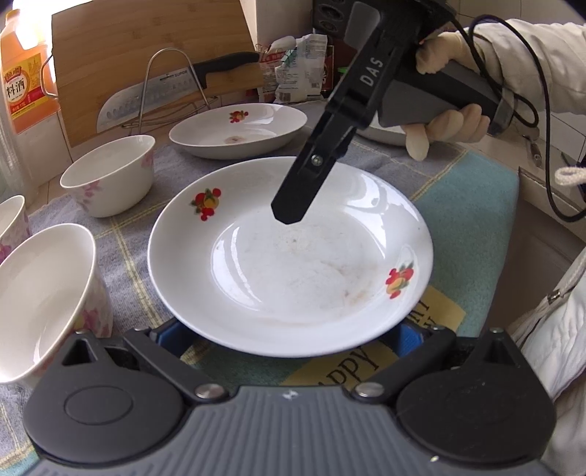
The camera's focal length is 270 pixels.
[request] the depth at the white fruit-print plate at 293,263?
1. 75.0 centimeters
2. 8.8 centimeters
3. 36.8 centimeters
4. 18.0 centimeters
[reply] 4
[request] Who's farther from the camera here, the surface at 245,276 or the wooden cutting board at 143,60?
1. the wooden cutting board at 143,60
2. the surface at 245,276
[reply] 1
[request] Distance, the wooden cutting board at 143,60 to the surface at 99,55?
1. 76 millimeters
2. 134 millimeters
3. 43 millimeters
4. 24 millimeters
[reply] 1
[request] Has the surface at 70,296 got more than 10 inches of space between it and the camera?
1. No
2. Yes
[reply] 1
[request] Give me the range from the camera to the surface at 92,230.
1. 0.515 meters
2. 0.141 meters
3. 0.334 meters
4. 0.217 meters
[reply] 4
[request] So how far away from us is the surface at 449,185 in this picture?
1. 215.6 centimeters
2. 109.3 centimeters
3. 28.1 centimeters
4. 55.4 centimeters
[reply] 3
